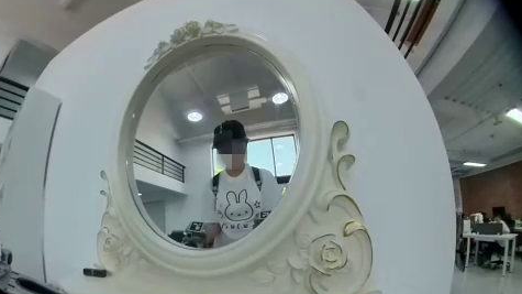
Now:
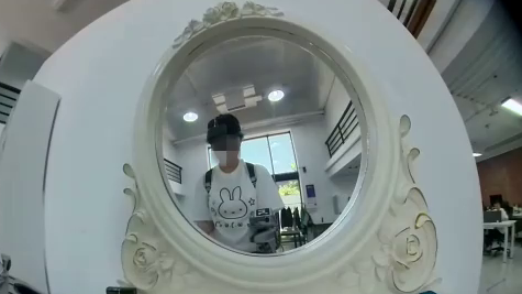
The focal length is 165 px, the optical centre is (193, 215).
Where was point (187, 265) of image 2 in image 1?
[139, 253]
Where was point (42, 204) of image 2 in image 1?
[42, 198]
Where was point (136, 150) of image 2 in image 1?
[110, 159]
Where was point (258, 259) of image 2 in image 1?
[188, 250]
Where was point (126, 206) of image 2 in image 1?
[103, 205]
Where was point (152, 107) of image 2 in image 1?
[124, 122]
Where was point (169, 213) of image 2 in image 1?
[129, 210]
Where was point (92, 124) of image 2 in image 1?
[84, 132]
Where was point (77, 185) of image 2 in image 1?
[70, 184]
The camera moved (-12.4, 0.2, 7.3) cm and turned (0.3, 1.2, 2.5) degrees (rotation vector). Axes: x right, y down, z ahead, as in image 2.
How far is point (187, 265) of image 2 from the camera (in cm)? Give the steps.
Same point in image 1: (139, 253)
Lens distortion: small
Corrected for the turn = (139, 253) rotated by (-0.3, -1.2, -2.5) degrees = (137, 257)
Shift in x = 137 - 187 = -50 px
Pixels from centre = 137 - 193 = -56 px
Depth = (focal length · move right - pixels from centre · move ahead) / shift = (165 · (-12.4) - (-56) · 7.3) / (-50) = (-2046 - (-408.8)) / (-50) = -1637.2 / (-50) = 32.7 cm
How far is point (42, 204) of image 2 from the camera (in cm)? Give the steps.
Same point in image 1: (42, 198)
Lens distortion: too large to triangulate
Depth ≈ 72.6 cm
